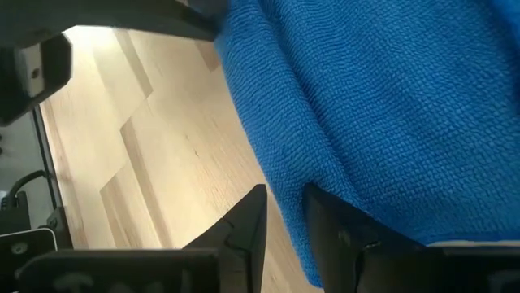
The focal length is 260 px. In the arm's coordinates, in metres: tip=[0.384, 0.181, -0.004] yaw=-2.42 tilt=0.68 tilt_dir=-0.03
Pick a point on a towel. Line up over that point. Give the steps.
Towel: pixel (285, 208)
Going straight down, the gripper lands at: (284, 191)
Offset right in the image ≈ 0.000 m
Offset up in the image ≈ -0.008 m
Image right, in the arm's axes = (cos(yaw), sin(yaw)) = (cos(-2.42), sin(-2.42)) = (-0.751, -0.661)
Image up, in the arm's axes = (-sin(yaw), cos(yaw)) = (0.661, -0.751)
Move = offset right × image right + offset up × image up = 0.000 × (-0.751, -0.661) + (-0.008) × (0.661, -0.751) = (-0.005, 0.006) m
Target = tip + move = (0.384, 0.181) + (-0.005, 0.006) = (0.379, 0.187) m
Distance to move = √((-0.005)² + 0.006²) = 0.008 m
Lined up before the move (within 0.02 m)? 0.008 < 0.02, so yes
